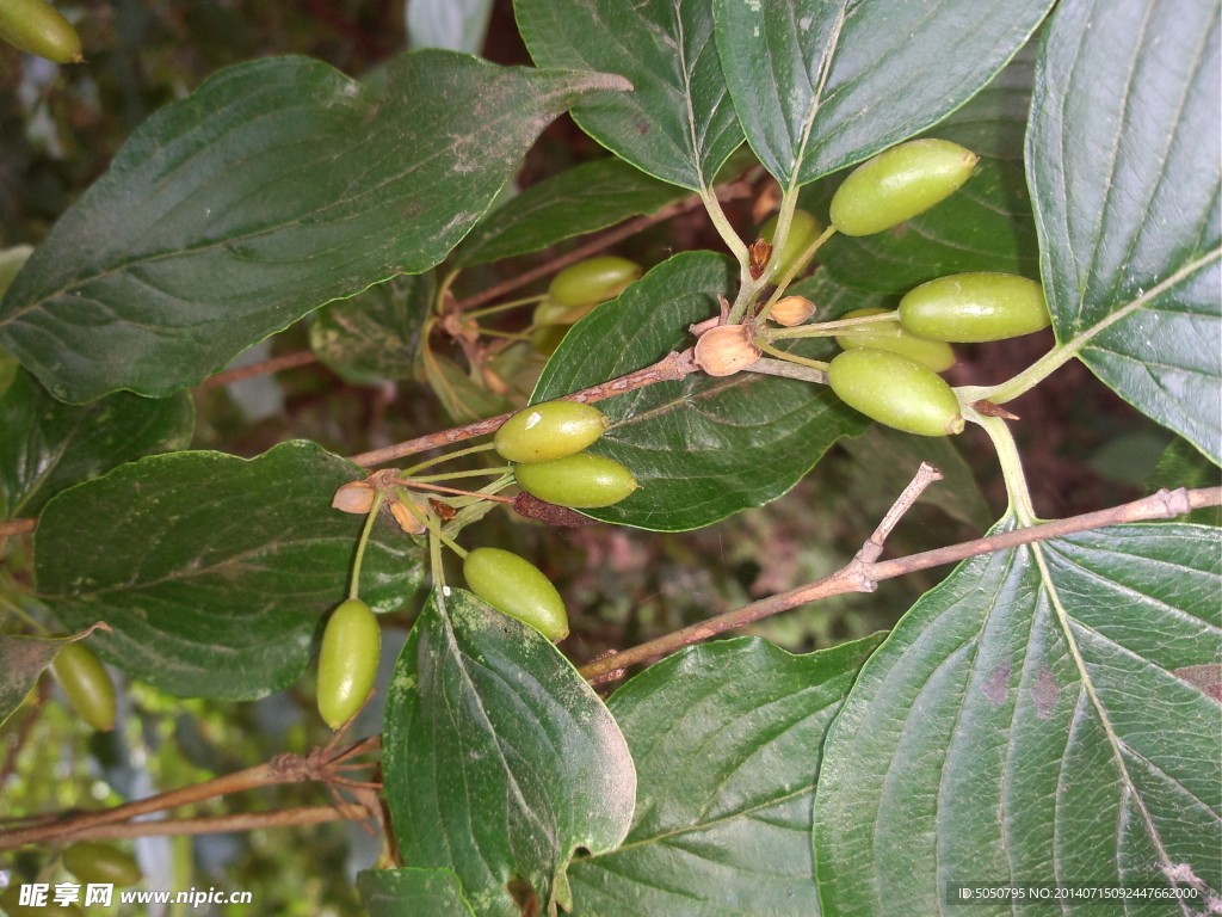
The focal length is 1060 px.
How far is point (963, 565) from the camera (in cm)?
11.4
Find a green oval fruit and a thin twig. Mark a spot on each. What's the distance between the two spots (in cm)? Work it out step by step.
Green oval fruit: pixel (975, 307), depth ≈ 10.8 cm
Thin twig: pixel (493, 424), depth ≈ 12.2 cm
Difference across the image ≈ 5.2 cm
Depth difference = 12.2 - 10.8 = 1.4 cm
Total distance = √(difference across the image² + depth difference²) = √(5.2² + 1.4²) = 5.4 cm
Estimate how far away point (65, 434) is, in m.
0.151
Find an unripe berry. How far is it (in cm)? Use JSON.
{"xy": [900, 185], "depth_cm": 10.4}
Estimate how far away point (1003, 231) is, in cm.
12.3
